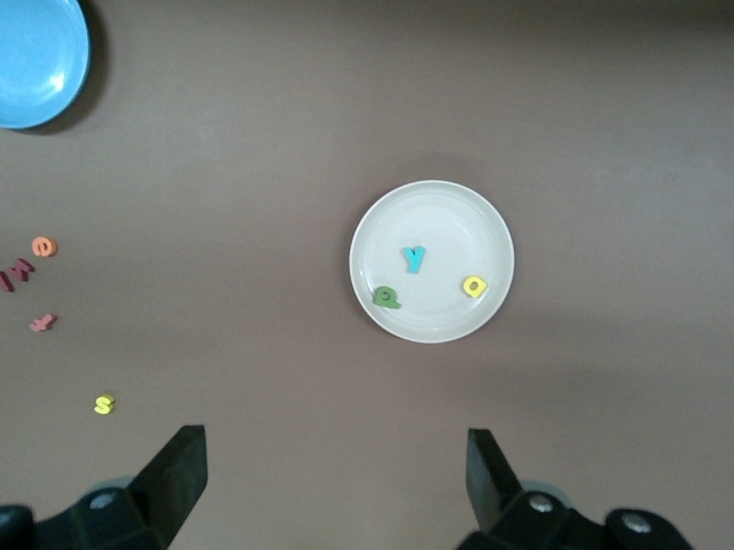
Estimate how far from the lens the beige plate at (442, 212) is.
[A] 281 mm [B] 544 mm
B
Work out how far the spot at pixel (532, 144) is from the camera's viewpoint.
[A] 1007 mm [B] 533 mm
B
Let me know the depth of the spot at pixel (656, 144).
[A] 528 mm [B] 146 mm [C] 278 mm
A
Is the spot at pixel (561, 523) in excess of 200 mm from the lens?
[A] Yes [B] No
B
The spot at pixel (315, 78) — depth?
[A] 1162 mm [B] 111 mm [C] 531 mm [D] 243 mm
C
